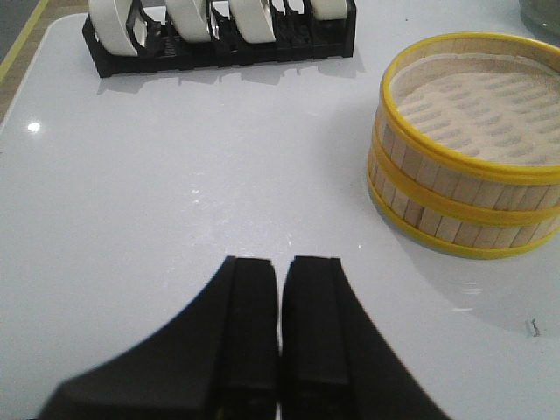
Operator: Guess how far pixel <293, 368> is from the lens.
(a) 16.1 cm
(b) 5.3 cm
(c) 7.7 cm
(d) 11.1 cm
Robot: c
Operator: 20 cm: is pixel <393, 268> farther than that from the camera?
(a) Yes
(b) No
Robot: a
Operator: Is the distance from the camera to pixel <51, 331> greater than the distance to pixel <253, 226>?
(a) No
(b) Yes
Robot: a
